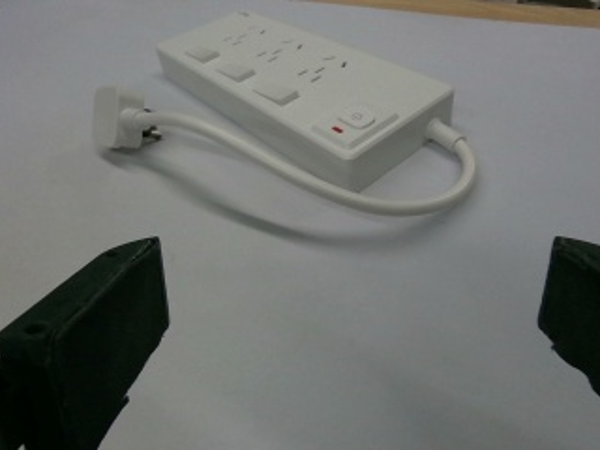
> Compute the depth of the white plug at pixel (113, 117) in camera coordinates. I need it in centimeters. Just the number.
24
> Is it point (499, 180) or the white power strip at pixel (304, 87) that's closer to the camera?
point (499, 180)
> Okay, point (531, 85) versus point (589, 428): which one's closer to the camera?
point (589, 428)
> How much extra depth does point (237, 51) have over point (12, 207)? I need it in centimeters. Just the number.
5
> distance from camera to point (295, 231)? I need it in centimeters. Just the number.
20
